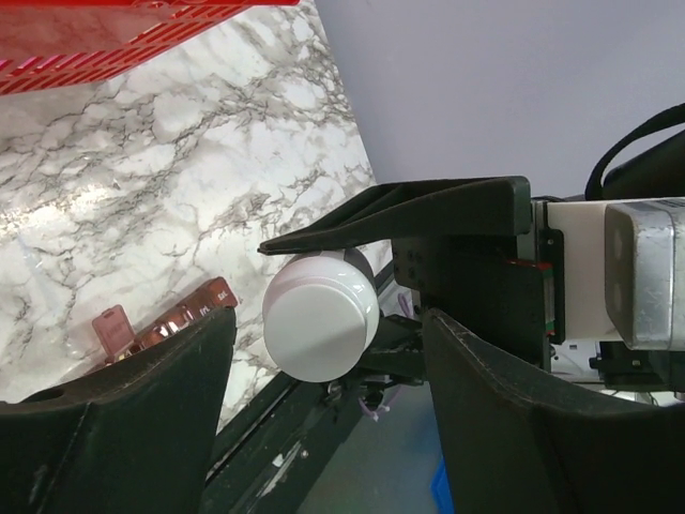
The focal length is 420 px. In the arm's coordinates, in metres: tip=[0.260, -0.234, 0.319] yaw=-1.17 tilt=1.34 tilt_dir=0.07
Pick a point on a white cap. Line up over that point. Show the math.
White cap: pixel (320, 316)
Where the gripper would land: (310, 317)
Offset right in the picture ≈ 0.003 m
Offset up in the picture ≈ 0.001 m
Picture right, in the arm's axes = (cos(yaw), sin(yaw)) = (cos(-1.17), sin(-1.17)) = (0.390, -0.921)
Picture up, in the arm's axes = (-sin(yaw), cos(yaw)) = (0.921, 0.390)
Move = offset right × picture right + offset up × picture up = 0.003 × (0.390, -0.921) + 0.001 × (0.921, 0.390) = (0.002, -0.002) m
Target = tip + move = (0.260, -0.234) + (0.002, -0.002) = (0.262, -0.236) m
Distance to move = √(0.002² + (-0.002)²) = 0.003 m
Already lined up (within 0.02 m)? 0.003 < 0.02, so yes
